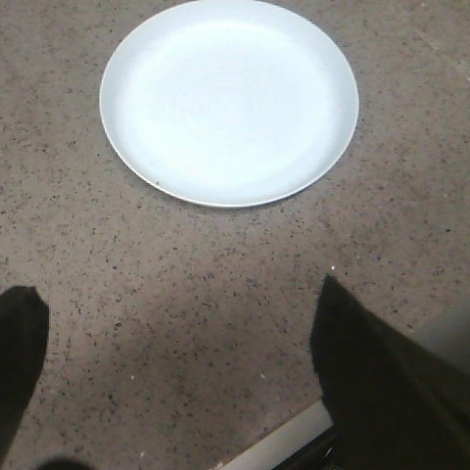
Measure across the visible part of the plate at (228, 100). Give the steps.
Real span: about 18.1 cm
Edges: (100, 103), (357, 103)
Apparent span = 357 - 100 = 257 px
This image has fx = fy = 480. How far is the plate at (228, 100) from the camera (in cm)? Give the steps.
Depth = focal length * real span / apparent span = 480 * 18.1 / 257 = 33.8 cm
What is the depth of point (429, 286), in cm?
29.8
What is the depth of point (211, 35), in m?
0.38
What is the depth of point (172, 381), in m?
0.28
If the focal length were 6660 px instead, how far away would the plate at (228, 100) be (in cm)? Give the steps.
Depth = focal length * real span / apparent span = 6660 * 18.1 / 257 = 469.1 cm
